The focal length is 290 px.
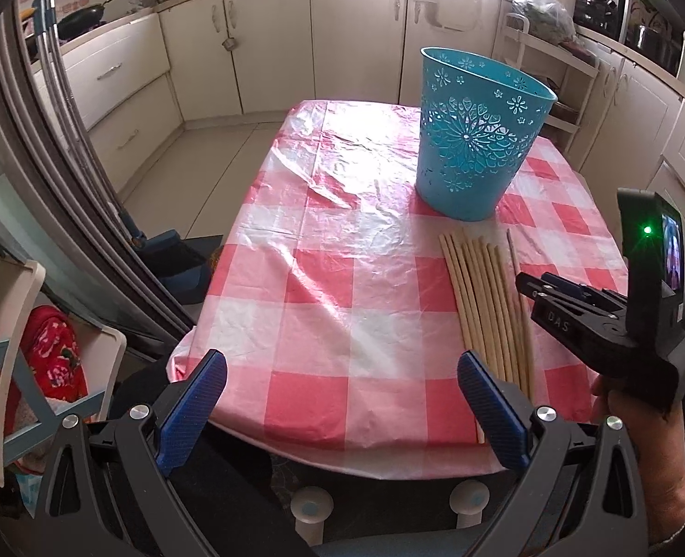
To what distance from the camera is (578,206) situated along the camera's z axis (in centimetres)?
34.7

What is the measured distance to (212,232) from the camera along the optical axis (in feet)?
3.108

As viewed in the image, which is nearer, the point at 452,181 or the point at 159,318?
the point at 452,181

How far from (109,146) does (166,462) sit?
136.1cm

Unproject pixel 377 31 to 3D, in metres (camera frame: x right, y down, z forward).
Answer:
(0.157, -1.068, 0.879)

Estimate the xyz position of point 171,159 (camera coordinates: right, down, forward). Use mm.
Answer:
(-912, -627, 1222)

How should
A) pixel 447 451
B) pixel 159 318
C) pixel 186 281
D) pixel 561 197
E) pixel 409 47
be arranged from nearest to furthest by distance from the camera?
pixel 447 451, pixel 561 197, pixel 159 318, pixel 186 281, pixel 409 47

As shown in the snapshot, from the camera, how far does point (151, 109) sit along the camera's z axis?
101.2 centimetres

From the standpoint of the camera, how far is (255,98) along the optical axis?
1.204 metres

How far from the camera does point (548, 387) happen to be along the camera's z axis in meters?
0.202

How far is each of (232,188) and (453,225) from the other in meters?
1.007

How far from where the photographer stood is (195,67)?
3.357 feet

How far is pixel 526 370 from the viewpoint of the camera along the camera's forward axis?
21.7 cm

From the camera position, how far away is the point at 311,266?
27.8 centimetres

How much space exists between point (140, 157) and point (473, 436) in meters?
1.588

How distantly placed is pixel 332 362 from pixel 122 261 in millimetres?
409

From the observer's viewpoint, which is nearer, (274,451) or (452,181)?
(274,451)

